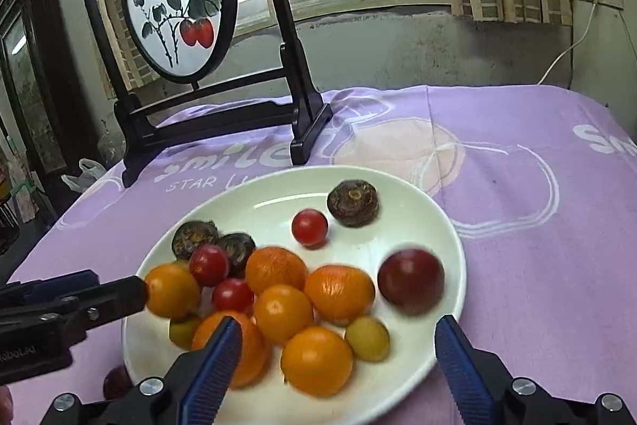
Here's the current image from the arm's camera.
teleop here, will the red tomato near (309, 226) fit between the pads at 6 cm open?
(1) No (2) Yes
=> 2
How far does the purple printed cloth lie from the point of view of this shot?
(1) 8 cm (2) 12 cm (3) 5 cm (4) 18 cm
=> 4
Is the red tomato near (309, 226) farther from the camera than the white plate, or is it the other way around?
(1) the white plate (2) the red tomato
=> 2
